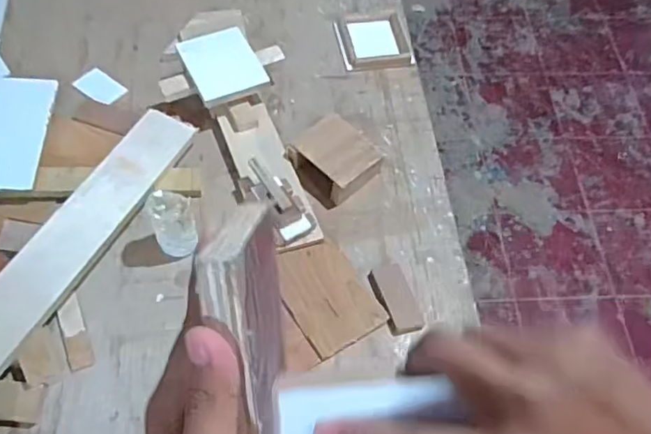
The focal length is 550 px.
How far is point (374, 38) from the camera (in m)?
1.130
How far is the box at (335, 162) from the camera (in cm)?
97.4
